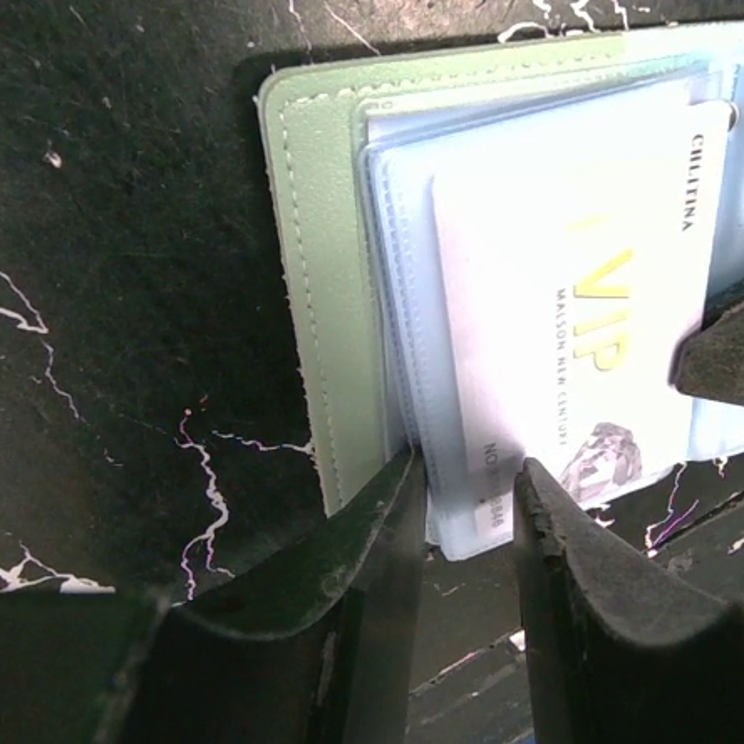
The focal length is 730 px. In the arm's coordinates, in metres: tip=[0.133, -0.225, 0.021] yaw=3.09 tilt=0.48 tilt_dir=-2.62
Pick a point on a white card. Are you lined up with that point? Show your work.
White card: pixel (575, 238)
Where the gripper would land: (464, 461)
Offset right in the image ≈ 0.022 m
Offset up in the image ≈ 0.045 m
Image right, in the arm's axes = (cos(yaw), sin(yaw)) = (cos(3.09), sin(3.09)) = (-0.999, 0.052)
Image up, in the arm's axes = (-sin(yaw), cos(yaw)) = (-0.052, -0.999)
Move = offset right · image right + offset up · image up = 0.022 · (-0.999, 0.052) + 0.045 · (-0.052, -0.999) = (-0.024, -0.044) m
Target = tip + move = (0.133, -0.225) + (-0.024, -0.044) = (0.109, -0.269) m
Length of the move = √((-0.024)² + (-0.044)²) = 0.050 m
Lined up (within 0.02 m)? 0.050 ≥ 0.02, so no
